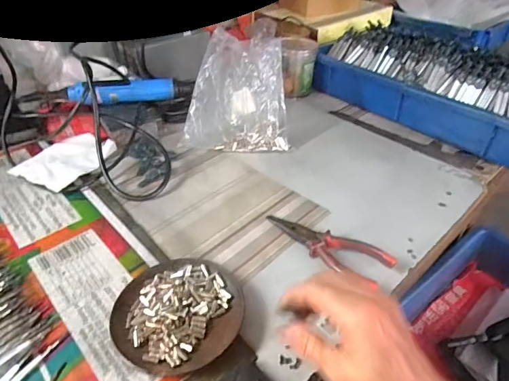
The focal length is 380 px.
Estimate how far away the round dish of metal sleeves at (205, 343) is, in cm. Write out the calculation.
Endpoints: (109, 317), (243, 317)
True size ~ 12.1 cm
Size in the image = 243 - 109 = 134 px
Depth = focal length * true size / size in the image = 380 * 12.1 / 134 = 34.3 cm
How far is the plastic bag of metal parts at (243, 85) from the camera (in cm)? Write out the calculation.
Endpoints: (260, 19), (260, 151)
True size ~ 20.2 cm
Size in the image = 151 - 19 = 132 px
Depth = focal length * true size / size in the image = 380 * 20.2 / 132 = 58.2 cm
